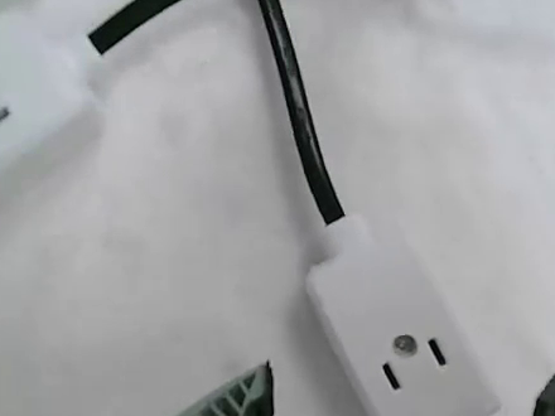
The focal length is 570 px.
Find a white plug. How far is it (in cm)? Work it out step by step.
Location: (397, 340)
Edges: (338, 357), (443, 302)
Apparent span = √((443 − 338)² + (357 − 302)²) = 119 px
Real span ≈ 2.8 cm
Distance = focal length × real span ÷ apparent span = 570 × 2.8 ÷ 119 = 13.4 cm
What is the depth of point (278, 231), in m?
0.151
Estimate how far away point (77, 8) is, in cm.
14.4
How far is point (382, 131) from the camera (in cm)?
14.9
